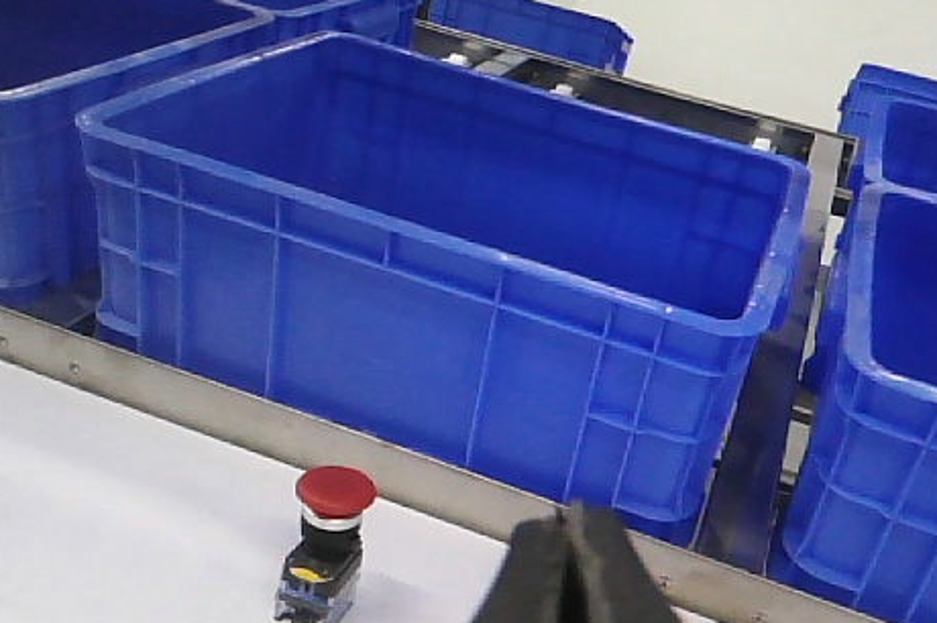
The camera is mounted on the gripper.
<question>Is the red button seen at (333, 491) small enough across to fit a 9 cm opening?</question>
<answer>yes</answer>
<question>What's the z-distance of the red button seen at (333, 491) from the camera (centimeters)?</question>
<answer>48.6 cm</answer>
